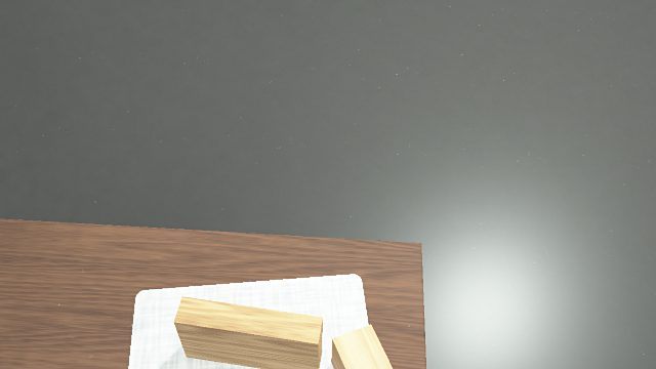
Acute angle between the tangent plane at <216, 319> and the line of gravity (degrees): 90
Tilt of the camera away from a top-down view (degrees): 39
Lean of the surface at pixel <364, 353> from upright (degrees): 90
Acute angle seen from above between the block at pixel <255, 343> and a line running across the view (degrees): 9
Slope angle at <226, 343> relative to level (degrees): 90
